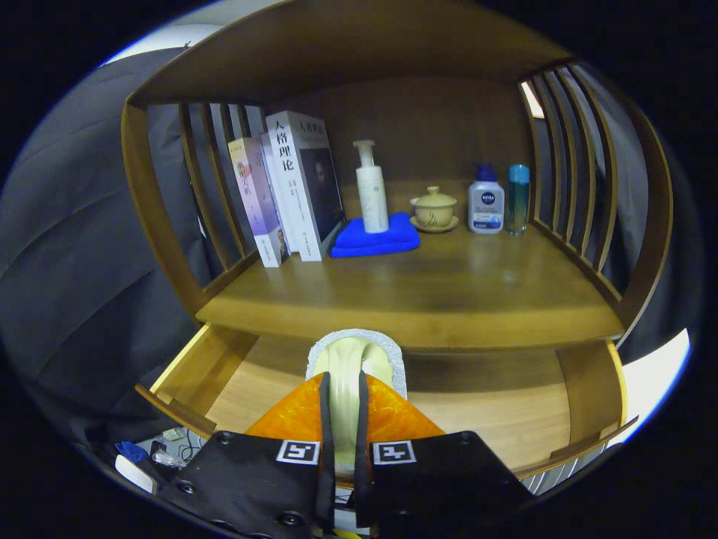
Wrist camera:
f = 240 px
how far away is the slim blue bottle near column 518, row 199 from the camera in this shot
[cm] 33
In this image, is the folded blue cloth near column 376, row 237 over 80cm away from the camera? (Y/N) N
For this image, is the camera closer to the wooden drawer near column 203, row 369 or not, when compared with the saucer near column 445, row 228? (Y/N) Y
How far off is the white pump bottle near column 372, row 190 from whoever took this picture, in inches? 15
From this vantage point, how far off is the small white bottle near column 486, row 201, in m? 0.35
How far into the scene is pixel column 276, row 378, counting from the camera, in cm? 30
